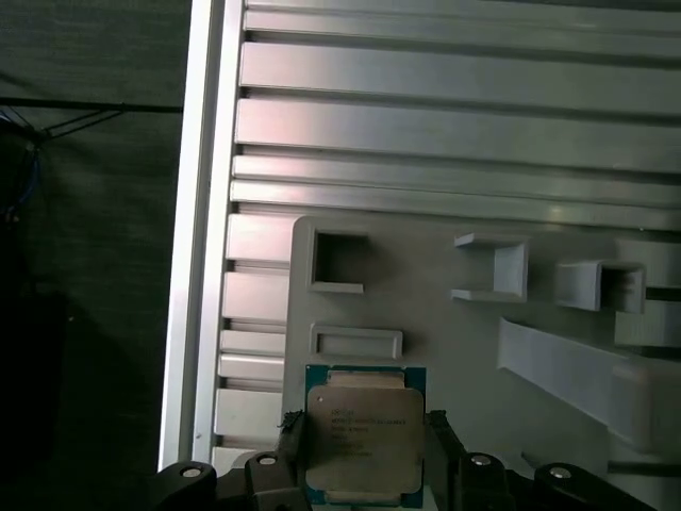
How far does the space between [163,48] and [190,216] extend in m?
1.099

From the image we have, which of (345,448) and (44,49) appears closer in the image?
(345,448)

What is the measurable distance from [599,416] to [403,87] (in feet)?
0.740

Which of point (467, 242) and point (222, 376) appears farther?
point (222, 376)

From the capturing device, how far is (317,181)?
0.953 ft

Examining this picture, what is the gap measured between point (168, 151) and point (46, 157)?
0.338 meters

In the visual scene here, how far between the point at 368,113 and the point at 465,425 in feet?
0.718

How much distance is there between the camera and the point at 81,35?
1.161 meters

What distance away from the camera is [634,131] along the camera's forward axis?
28.6 cm

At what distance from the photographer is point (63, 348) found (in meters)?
1.117

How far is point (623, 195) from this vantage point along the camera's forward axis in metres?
0.286

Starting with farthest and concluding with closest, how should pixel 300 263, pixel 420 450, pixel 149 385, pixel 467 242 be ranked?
pixel 149 385
pixel 300 263
pixel 467 242
pixel 420 450

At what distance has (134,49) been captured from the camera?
3.798 feet

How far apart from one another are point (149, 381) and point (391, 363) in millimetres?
1025

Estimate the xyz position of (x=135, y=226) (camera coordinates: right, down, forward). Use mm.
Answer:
(-545, -90, 1131)

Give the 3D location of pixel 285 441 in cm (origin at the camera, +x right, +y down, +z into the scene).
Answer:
(-1.6, 5.5, 12.8)

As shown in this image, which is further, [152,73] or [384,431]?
[152,73]

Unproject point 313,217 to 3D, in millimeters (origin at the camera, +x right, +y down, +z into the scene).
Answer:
(-17, -28, 281)

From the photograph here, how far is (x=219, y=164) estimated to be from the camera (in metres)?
0.290

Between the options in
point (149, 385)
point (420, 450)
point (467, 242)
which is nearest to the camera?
point (420, 450)

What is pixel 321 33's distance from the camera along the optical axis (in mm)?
291

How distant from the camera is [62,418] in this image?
111.1 cm

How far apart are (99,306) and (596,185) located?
1179 millimetres
